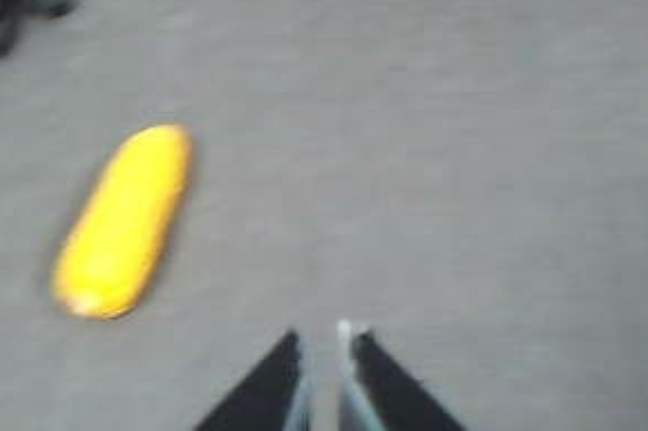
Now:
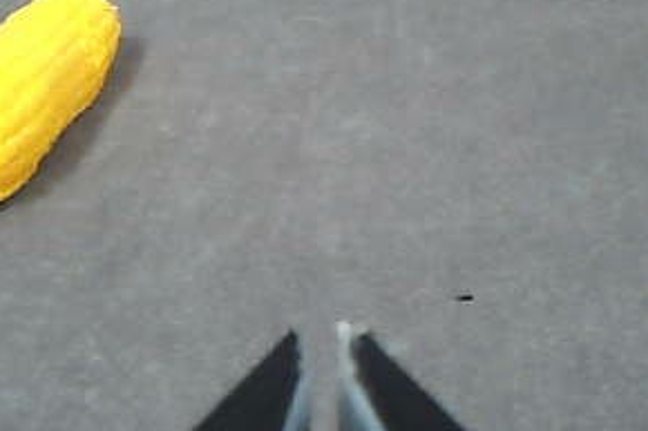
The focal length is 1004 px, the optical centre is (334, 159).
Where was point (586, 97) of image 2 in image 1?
[512, 201]
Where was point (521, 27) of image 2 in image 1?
[471, 126]
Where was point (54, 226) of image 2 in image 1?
[163, 328]
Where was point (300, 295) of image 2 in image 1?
[324, 384]
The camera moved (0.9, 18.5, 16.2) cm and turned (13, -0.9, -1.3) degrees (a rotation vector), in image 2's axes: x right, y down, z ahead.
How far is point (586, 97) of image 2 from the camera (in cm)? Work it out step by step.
In image 1: (512, 201)
Lens distortion: small
Without the rotation = (512, 201) rotated by (-13, 0.9, 1.3) degrees = (532, 440)
Disparity in y = 440 - 97 = 343 px
Pixels from centre = 440 - 159 = 281 px
Depth = (focal length × move down - pixels from centre × move ahead) / disparity = (1004 × 18.5 - 281 × 16.2) / 343 = (18574 - 4552.2) / 343 = 14021.8 / 343 = 40.9 cm
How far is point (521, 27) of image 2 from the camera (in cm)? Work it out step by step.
In image 1: (471, 126)
Lens distortion: small
Without the rotation = (471, 126) rotated by (-13, 0.9, 1.3) degrees = (488, 360)
Disparity in y = 360 - 27 = 333 px
Pixels from centre = 360 - 159 = 201 px
Depth = (focal length × move down - pixels from centre × move ahead) / disparity = (1004 × 18.5 - 201 × 16.2) / 333 = (18574 - 3256.2) / 333 = 15317.8 / 333 = 46.0 cm
